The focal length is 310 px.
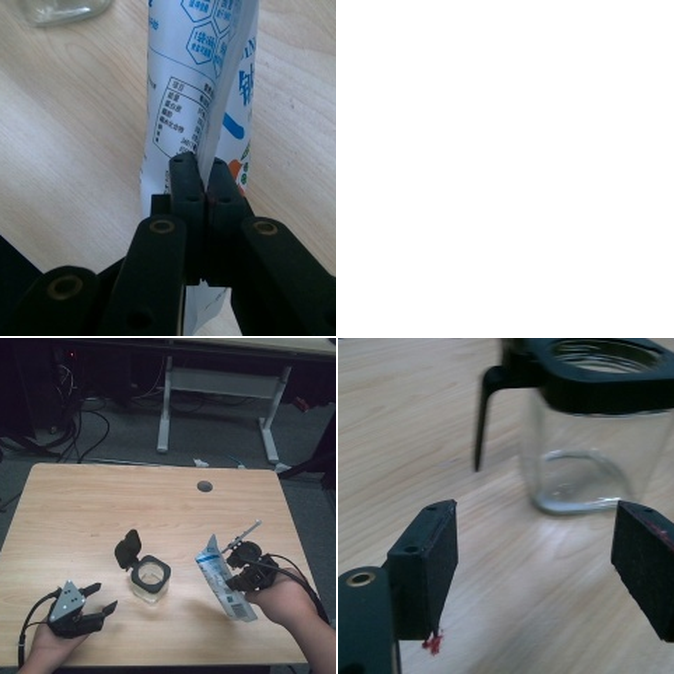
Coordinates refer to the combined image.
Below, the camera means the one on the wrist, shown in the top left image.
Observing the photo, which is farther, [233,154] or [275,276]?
[233,154]

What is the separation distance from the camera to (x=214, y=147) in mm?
99

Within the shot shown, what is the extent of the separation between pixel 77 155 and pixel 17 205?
0.191 ft

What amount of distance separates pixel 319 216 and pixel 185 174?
0.538 ft

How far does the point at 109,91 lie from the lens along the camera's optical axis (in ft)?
0.73

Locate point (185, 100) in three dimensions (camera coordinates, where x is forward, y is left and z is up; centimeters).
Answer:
(13.0, -0.7, 2.9)

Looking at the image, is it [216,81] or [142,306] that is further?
[216,81]

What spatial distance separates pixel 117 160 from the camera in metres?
0.22

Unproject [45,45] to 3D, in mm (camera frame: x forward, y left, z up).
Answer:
(222, 90, 90)

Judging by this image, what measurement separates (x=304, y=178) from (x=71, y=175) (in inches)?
6.66

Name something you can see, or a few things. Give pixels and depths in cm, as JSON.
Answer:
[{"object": "pouch", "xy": [199, 84], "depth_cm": 12.6}]

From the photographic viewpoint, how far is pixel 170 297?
52 millimetres

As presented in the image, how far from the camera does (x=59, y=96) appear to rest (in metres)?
0.22

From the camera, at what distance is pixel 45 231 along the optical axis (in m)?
0.23

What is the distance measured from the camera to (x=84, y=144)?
8.78 inches

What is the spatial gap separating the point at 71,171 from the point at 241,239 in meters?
0.17

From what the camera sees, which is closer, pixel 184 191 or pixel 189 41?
pixel 184 191

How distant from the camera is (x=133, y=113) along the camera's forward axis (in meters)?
0.22
